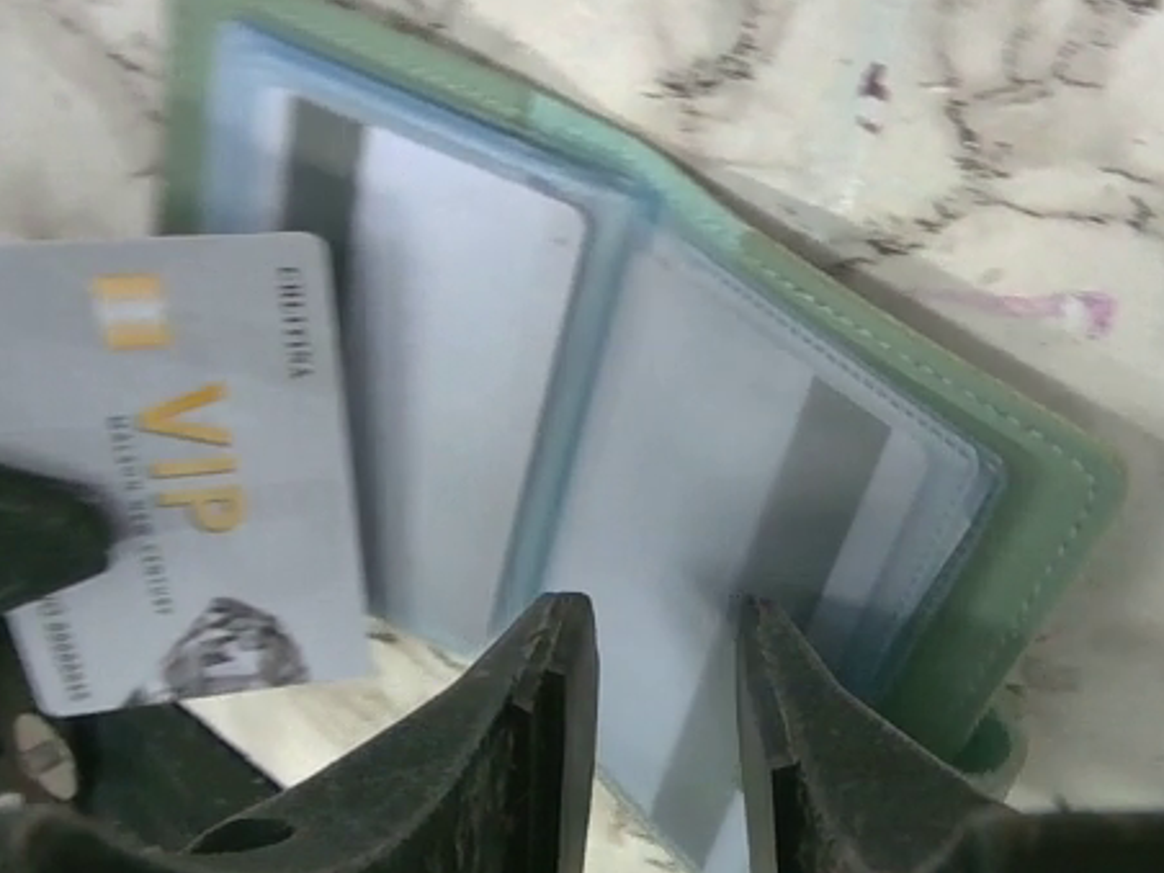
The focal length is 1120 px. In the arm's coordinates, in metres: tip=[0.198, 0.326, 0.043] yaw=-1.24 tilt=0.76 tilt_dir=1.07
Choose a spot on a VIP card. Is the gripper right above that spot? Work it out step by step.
VIP card: pixel (158, 462)
Going straight down, the gripper lands at: (723, 581)
Error right in the picture: about -0.077 m
Error up in the picture: about 0.015 m
Picture right, in the arm's axes = (cos(yaw), sin(yaw)) = (cos(-1.24), sin(-1.24)) = (0.325, -0.946)
Picture up, in the arm's axes = (-sin(yaw), cos(yaw)) = (0.946, 0.325)
Move = error right * picture right + error up * picture up = -0.077 * (0.325, -0.946) + 0.015 * (0.946, 0.325) = (-0.011, 0.078) m
Goal = tip + move = (0.198, 0.326) + (-0.011, 0.078) = (0.187, 0.404) m
Distance to move = sqrt((-0.011)^2 + 0.078^2) = 0.079 m
Lined up (within 0.02 m)? 0.079 >= 0.02, so no
